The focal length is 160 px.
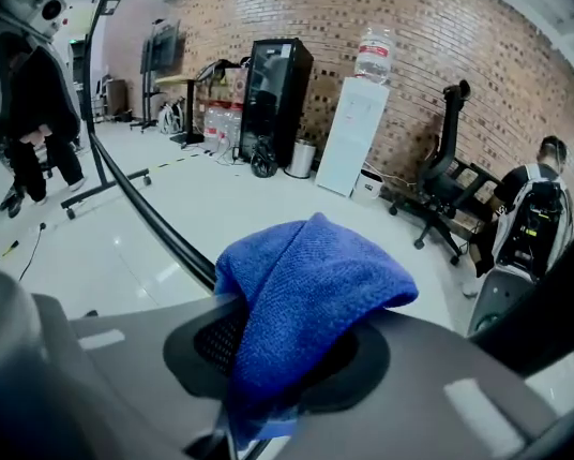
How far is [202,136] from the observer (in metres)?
1.599

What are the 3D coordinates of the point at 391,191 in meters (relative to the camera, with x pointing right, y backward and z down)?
(0.932, -1.285, -0.323)

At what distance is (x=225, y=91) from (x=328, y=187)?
3.766 feet

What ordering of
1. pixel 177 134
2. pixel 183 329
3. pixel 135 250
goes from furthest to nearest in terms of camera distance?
pixel 177 134 > pixel 135 250 > pixel 183 329

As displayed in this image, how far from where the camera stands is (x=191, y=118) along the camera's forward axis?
4.449ft

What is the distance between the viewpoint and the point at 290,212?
0.859 meters

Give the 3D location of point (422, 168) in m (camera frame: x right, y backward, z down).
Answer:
(0.879, -0.833, -0.367)

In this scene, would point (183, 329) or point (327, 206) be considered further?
point (327, 206)

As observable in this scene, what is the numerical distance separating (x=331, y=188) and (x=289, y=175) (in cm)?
33.8

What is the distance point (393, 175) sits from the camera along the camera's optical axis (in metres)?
1.209

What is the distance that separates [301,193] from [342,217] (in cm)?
30.1

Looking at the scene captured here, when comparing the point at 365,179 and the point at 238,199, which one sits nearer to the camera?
the point at 238,199

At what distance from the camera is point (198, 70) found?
1.236 meters

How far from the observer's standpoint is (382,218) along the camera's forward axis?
1.035 m

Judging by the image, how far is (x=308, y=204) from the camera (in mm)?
961

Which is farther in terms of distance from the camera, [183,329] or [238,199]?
[238,199]

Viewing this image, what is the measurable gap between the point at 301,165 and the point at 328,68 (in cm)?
85.7

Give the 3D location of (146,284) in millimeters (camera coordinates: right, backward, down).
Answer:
(-454, -421, 192)

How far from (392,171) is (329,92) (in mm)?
838

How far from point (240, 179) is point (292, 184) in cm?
36.5

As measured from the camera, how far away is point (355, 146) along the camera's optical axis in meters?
0.908

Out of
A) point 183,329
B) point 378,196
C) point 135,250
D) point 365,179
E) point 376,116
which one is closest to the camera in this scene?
point 183,329

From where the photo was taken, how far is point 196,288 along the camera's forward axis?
466mm
